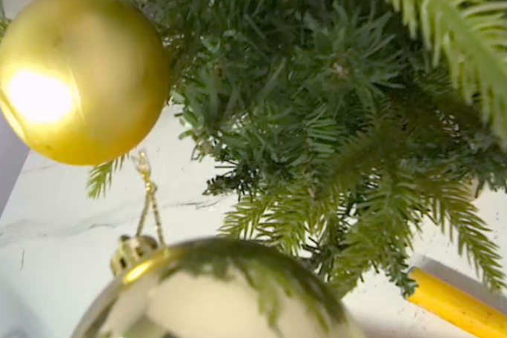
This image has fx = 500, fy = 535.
Q1. From this photo, how wide is the matte gold ornament?
A1. The matte gold ornament: about 56mm.

